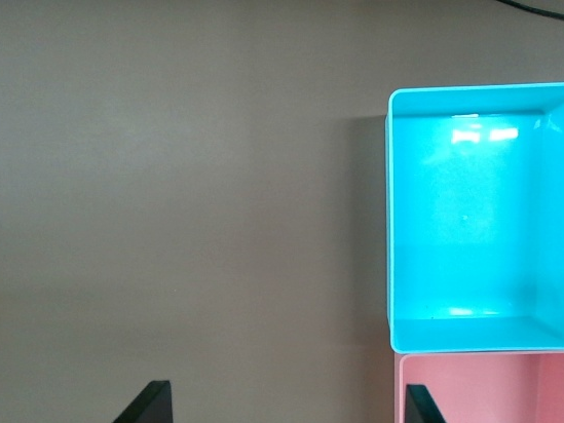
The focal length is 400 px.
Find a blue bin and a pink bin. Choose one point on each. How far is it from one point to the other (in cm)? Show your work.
Blue bin: pixel (492, 163), depth ≈ 55.5 cm
Pink bin: pixel (522, 399), depth ≈ 60.0 cm
Difference in the image plane ≈ 35.6 cm
Depth difference = 60.0 − 55.5 = 4.5 cm
Distance = √(difference in the image plane² + depth difference²) = √(35.6² + 4.5²) = 35.9 cm
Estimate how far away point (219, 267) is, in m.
0.591
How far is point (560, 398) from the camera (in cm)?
54.6
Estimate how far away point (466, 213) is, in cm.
56.5
